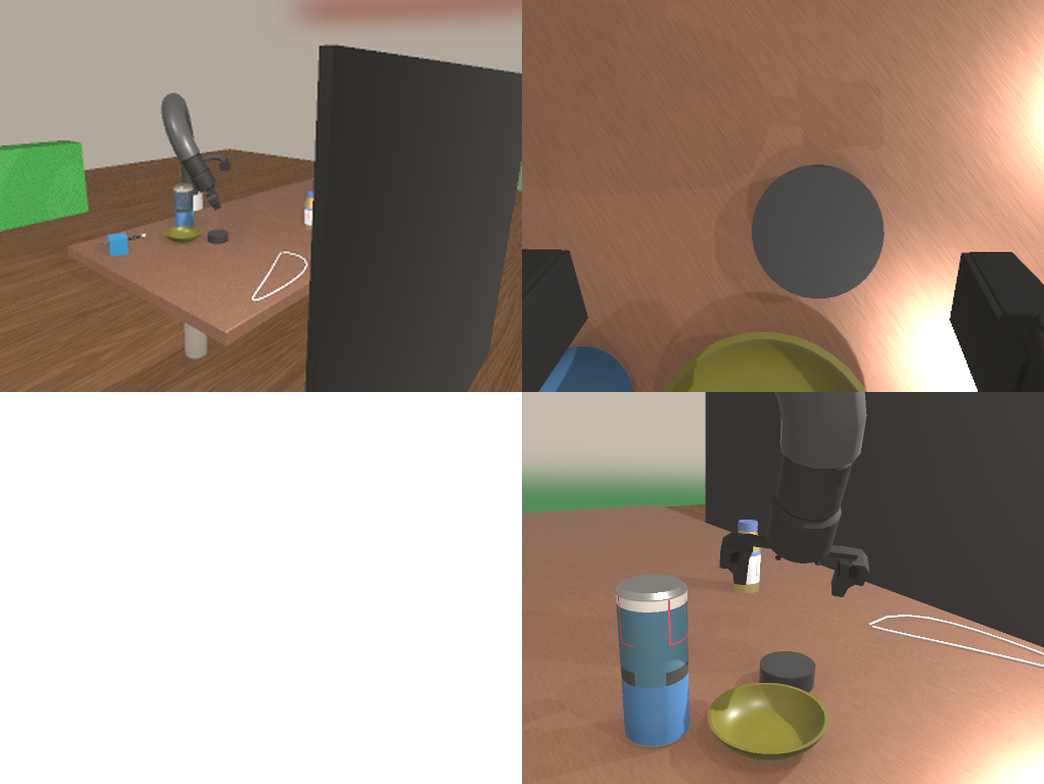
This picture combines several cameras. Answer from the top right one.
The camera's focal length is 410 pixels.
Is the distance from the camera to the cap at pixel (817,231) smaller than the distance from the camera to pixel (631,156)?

yep

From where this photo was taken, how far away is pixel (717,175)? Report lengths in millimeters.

About 210 millimeters from the camera.

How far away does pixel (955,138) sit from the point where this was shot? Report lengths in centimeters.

19.0 centimeters from the camera.

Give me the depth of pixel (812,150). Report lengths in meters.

About 0.201 meters.

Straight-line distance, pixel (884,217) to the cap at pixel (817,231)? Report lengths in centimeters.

I'd say 3.8 centimeters.

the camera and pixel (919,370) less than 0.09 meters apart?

nope

